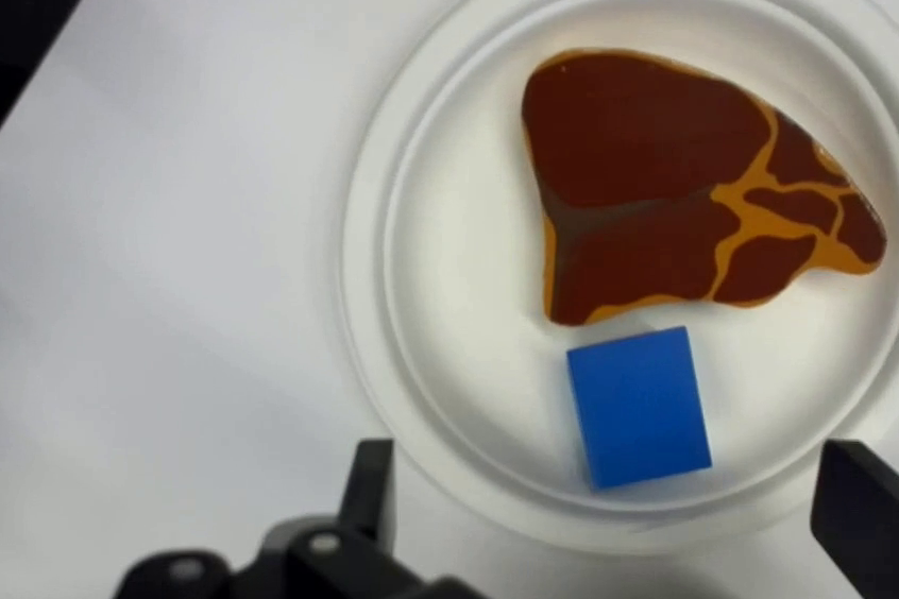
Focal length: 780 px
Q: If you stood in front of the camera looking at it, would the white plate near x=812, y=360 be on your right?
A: No.
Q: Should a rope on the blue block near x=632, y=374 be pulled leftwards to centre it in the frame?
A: Yes.
